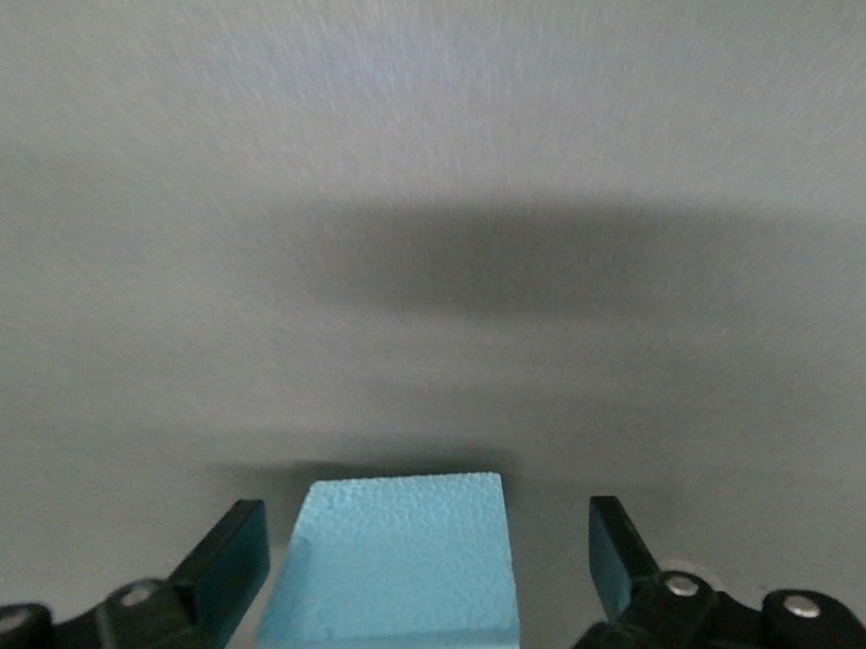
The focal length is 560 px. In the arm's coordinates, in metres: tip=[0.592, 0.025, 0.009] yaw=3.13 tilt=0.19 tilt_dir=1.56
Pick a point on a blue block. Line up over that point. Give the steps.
Blue block: pixel (395, 554)
Going straight down, the gripper lands at: (432, 508)
Error right in the image ~ -0.007 m
Error up in the image ~ 0.013 m (measured in the arm's xy plane; from this camera angle, the point appears below the landing spot)
Image right, in the arm's axes = (cos(yaw), sin(yaw)) = (cos(3.13), sin(3.13)) = (-1.000, 0.012)
Image up, in the arm's axes = (-sin(yaw), cos(yaw)) = (-0.012, -1.000)
Move = error right * image right + error up * image up = -0.007 * (-1.000, 0.012) + 0.013 * (-0.012, -1.000) = (0.007, -0.013) m
Target = tip + move = (0.592, 0.025) + (0.007, -0.013) = (0.599, 0.012) m
Distance to move = sqrt(0.007**2 + (-0.013)**2) = 0.015 m
Already lined up (within 0.02 m)? 0.015 < 0.02, so yes
